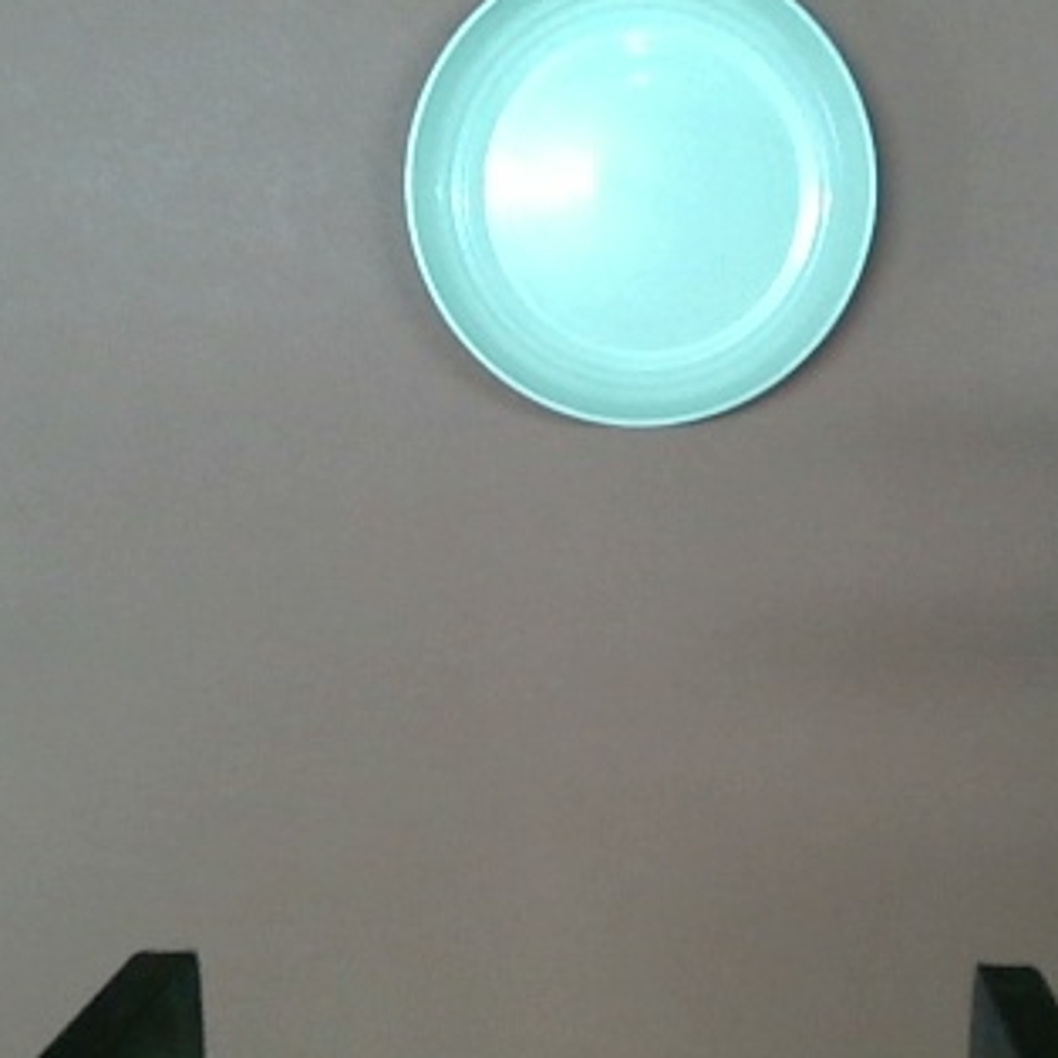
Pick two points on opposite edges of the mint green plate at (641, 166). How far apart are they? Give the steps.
Actual span ≈ 19.9 cm
Opposite edges: (406, 183), (874, 183)
Span in pixels = 874 − 406 = 468 px
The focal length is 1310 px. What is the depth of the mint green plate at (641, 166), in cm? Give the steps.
Depth = focal length × actual span / span in pixels = 1310 × 19.9 / 468 = 55.7 cm
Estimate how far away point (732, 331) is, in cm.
58.0
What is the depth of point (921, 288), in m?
0.583
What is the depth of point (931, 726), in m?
0.624
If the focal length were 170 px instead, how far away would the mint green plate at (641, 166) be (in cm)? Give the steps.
Depth = focal length × actual span / span in pixels = 170 × 19.9 / 468 = 7.2 cm
